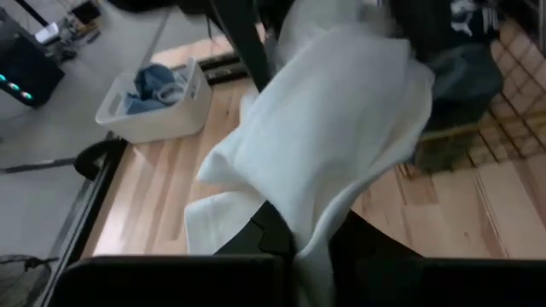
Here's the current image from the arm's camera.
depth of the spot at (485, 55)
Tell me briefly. Looking through the camera, the spot at (485, 55) is about 31.9 centimetres away.
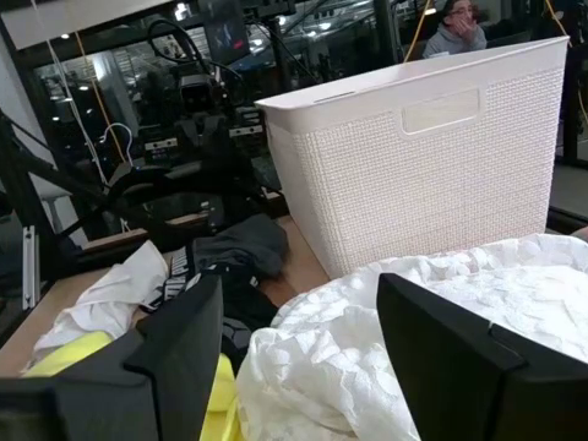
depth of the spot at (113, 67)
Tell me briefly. Looking through the camera, the spot at (113, 67) is about 356.7 centimetres away.
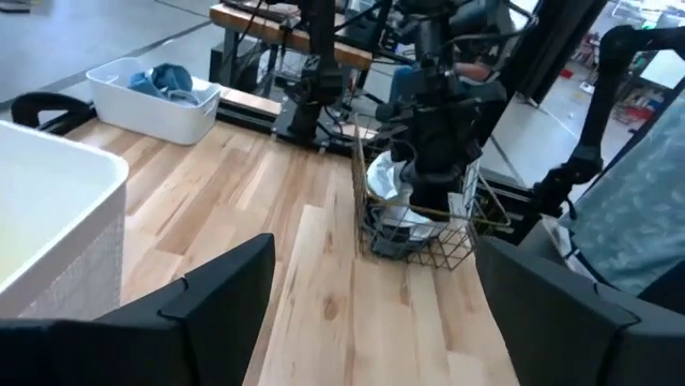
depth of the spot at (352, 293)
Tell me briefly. Looking through the camera, the spot at (352, 293) is about 47.8 centimetres away.
